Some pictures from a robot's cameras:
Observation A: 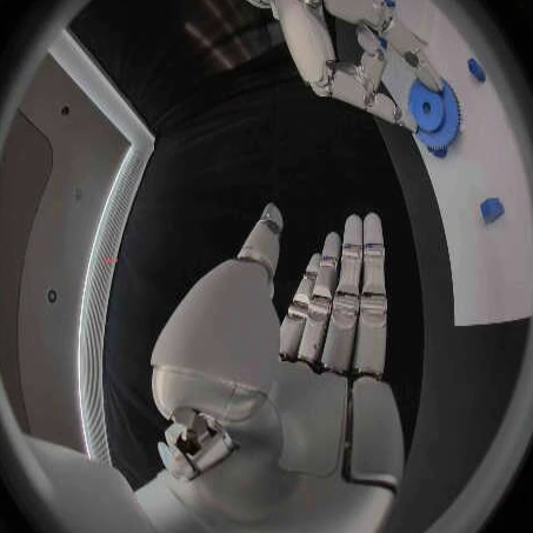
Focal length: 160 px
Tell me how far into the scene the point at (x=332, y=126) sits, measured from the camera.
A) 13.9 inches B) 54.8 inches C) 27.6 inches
C
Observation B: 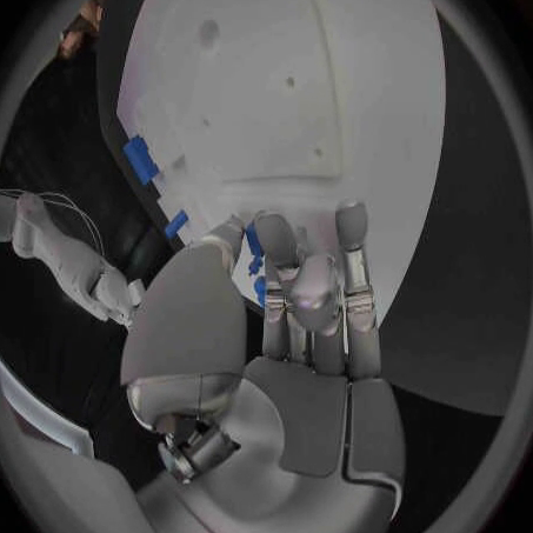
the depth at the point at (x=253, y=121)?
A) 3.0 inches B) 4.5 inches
A
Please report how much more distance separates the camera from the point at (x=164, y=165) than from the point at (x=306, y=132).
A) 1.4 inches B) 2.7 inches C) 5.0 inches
B
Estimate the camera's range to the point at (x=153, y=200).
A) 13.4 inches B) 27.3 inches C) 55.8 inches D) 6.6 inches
A
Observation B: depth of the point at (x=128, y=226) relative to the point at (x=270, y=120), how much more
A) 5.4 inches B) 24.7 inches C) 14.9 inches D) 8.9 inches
B
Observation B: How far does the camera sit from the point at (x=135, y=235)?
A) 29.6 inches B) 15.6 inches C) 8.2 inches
A
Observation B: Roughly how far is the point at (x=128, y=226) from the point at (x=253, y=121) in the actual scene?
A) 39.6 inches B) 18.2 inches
A
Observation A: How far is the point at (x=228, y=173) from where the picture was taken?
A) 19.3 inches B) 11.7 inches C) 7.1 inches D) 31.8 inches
D
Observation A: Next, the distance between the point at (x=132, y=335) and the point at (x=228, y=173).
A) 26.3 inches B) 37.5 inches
B
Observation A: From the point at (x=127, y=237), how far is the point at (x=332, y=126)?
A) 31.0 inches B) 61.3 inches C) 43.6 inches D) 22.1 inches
B
